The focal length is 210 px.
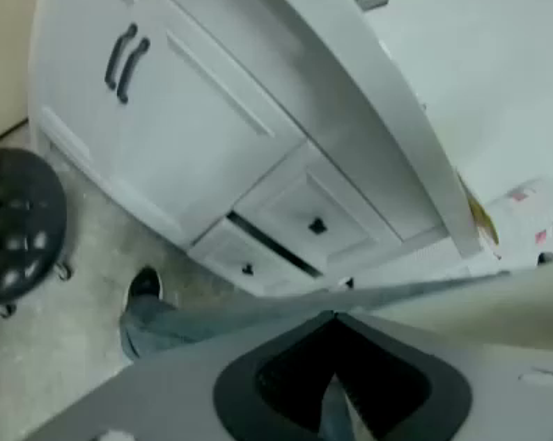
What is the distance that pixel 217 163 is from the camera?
0.404 metres

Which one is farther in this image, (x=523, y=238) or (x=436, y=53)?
(x=523, y=238)

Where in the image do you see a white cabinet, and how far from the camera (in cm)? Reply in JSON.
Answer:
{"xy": [188, 125], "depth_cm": 36.2}

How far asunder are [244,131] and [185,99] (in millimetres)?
116

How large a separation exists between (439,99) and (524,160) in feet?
1.600

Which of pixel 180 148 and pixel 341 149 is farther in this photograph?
pixel 180 148

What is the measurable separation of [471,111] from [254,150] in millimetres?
723

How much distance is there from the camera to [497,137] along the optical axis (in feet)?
1.491

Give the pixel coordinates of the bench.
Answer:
(0, 224)

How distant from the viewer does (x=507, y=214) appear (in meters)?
0.507

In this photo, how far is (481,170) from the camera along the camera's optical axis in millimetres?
560

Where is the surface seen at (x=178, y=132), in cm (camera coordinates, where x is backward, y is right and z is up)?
(-37.6, -18.6, 15.8)

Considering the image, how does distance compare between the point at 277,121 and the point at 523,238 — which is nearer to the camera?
the point at 277,121

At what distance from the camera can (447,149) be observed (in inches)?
22.58

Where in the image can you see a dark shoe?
(142,284)

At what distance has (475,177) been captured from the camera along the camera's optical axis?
589mm

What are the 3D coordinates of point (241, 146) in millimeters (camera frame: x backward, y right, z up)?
(-368, -64, 129)

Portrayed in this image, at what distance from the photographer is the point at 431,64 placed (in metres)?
0.425

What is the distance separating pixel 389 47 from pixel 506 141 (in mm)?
566

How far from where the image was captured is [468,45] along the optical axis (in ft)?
1.089
